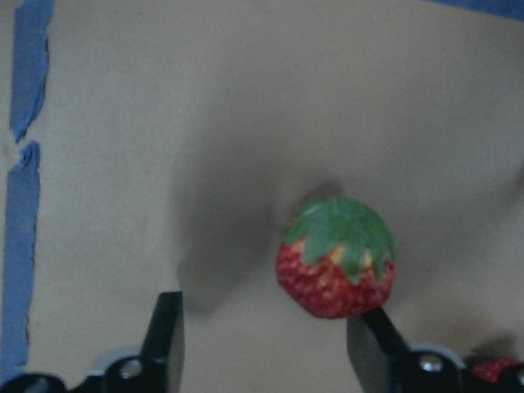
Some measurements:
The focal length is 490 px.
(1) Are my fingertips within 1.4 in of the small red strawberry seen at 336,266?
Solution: no
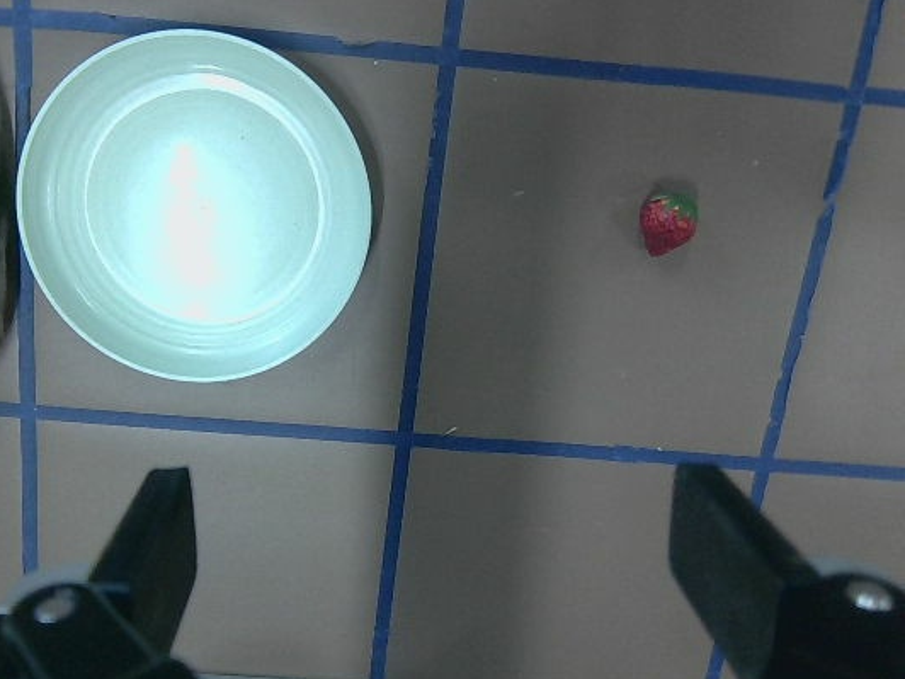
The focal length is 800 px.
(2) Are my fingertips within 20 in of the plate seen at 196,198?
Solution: yes
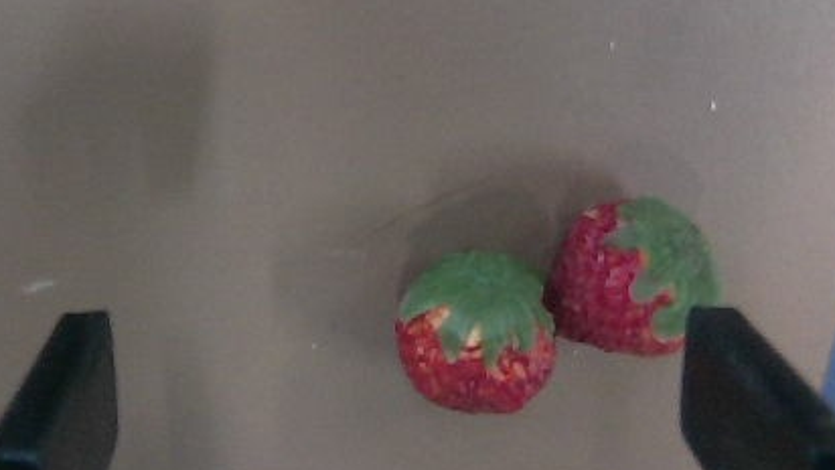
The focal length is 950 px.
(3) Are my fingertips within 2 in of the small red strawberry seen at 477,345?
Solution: yes
